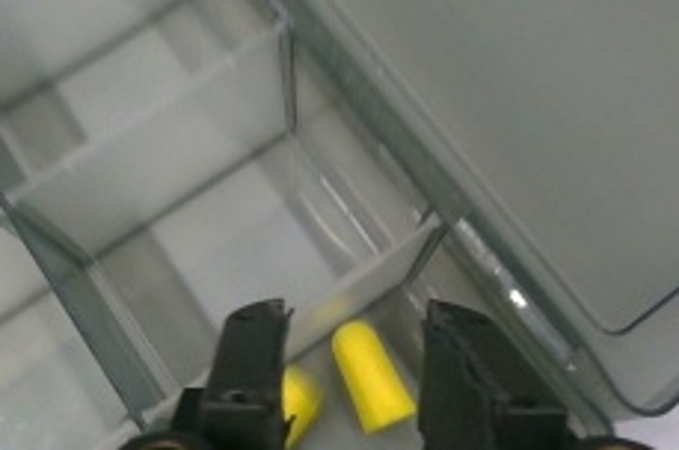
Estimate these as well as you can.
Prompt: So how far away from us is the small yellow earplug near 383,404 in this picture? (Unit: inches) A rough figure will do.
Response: The small yellow earplug near 383,404 sits about 5 inches away.

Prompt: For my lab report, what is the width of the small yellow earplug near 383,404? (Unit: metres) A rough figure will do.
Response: Looks like 0.01 metres.

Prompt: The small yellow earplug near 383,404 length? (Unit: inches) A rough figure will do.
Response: My estimate is 1 inch.

